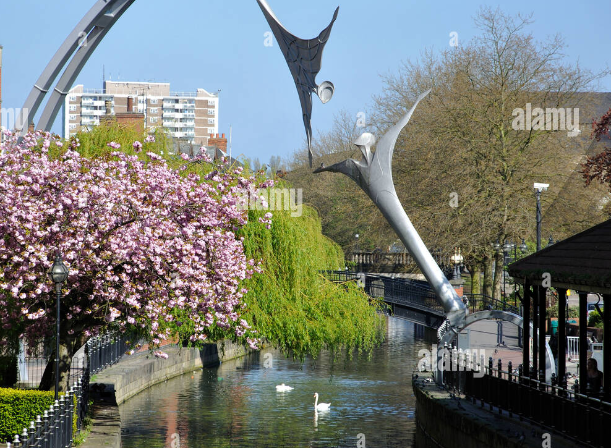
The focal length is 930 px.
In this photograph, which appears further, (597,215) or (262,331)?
(597,215)

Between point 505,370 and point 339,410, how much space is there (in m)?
5.17

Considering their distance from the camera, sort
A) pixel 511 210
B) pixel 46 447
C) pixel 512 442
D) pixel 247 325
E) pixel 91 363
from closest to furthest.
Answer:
pixel 46 447 < pixel 512 442 < pixel 247 325 < pixel 91 363 < pixel 511 210

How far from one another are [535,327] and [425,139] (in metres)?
23.9

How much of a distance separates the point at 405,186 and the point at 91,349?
65.0 feet

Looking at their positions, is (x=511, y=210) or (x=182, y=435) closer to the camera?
(x=182, y=435)

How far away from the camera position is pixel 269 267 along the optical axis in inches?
1027

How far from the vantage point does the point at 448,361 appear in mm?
24411

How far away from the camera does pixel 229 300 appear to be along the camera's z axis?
824 inches

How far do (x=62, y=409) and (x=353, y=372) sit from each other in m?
20.2

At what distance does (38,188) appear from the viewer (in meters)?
18.4

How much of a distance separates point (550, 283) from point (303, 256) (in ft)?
34.6

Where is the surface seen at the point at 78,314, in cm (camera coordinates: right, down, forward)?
(-499, 200, 2020)

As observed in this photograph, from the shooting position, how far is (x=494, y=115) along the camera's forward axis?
42.0 m

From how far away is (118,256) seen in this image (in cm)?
1810

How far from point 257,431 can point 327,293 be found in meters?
5.50

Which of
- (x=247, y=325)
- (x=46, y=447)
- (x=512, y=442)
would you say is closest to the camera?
(x=46, y=447)

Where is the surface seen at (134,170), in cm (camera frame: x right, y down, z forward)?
(-375, -117, 2023)

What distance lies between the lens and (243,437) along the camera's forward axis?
23.3 metres

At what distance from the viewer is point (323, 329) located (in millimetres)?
27024

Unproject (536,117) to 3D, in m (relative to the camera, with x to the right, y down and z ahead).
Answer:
(10.20, -4.70, 41.46)

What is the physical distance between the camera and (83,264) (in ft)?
60.9

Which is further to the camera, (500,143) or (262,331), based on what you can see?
(500,143)
